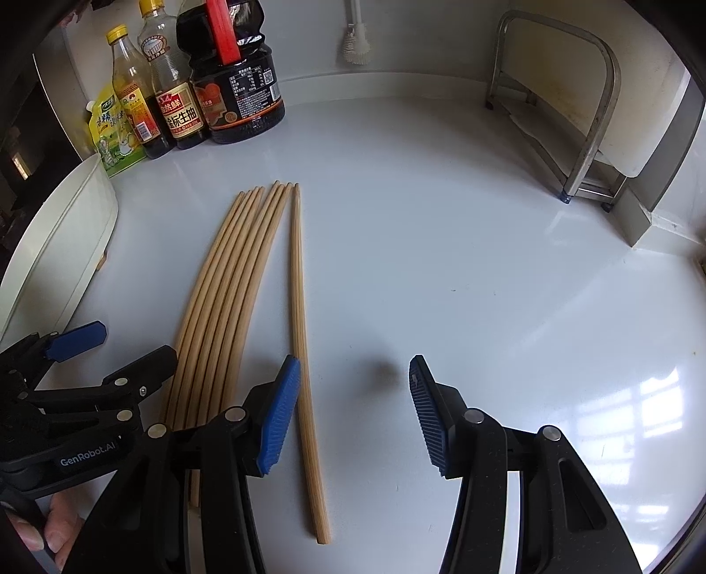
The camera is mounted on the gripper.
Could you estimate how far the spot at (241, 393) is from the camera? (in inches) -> Around 5.2 in.
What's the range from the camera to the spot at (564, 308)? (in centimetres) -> It's 14.0 cm away.
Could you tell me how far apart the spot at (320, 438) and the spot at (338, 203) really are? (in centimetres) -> Roughly 15.7 cm.
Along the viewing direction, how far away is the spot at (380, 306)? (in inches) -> It's 5.9 in away.
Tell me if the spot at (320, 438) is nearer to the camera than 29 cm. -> Yes
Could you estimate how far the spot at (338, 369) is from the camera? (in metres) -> The spot at (338, 369) sits about 0.136 m away.
